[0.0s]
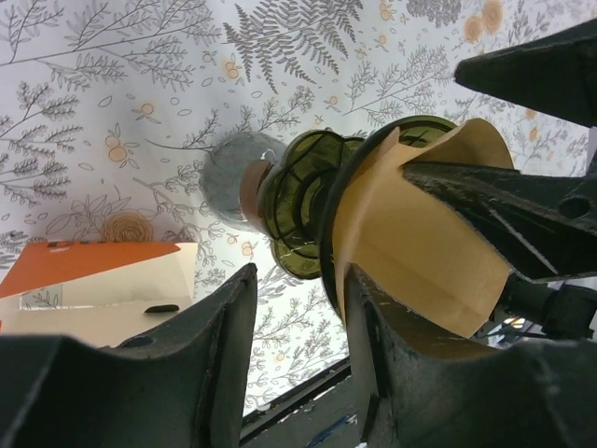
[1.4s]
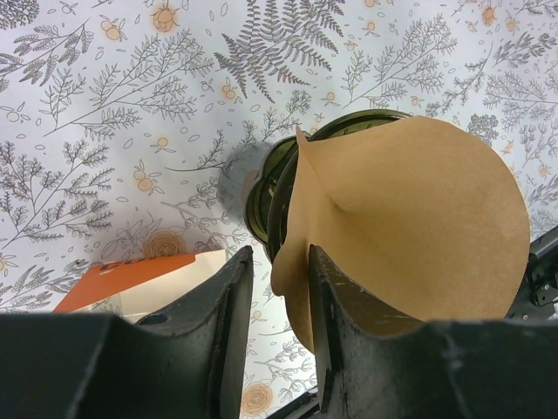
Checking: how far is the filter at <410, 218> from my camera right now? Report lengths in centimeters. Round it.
17
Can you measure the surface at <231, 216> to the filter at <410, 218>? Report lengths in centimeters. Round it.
21
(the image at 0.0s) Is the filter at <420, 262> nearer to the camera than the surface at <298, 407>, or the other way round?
filter at <420, 262>
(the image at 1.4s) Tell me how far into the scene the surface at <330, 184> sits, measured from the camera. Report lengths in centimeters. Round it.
16
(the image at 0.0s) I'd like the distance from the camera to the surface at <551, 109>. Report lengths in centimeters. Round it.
18
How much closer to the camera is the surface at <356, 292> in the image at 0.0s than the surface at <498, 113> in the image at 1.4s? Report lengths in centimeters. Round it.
32
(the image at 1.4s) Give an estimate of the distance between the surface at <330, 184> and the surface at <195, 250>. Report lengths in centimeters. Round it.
22
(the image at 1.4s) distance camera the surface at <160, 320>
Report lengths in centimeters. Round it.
7
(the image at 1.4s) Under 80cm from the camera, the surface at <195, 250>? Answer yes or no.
Yes
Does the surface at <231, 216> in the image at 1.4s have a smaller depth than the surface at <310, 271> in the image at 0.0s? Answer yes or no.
No
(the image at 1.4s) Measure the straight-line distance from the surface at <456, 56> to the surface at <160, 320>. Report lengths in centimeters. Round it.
45
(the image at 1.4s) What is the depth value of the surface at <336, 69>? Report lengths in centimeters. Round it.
36
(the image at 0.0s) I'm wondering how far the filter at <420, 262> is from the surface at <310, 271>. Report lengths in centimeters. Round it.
7
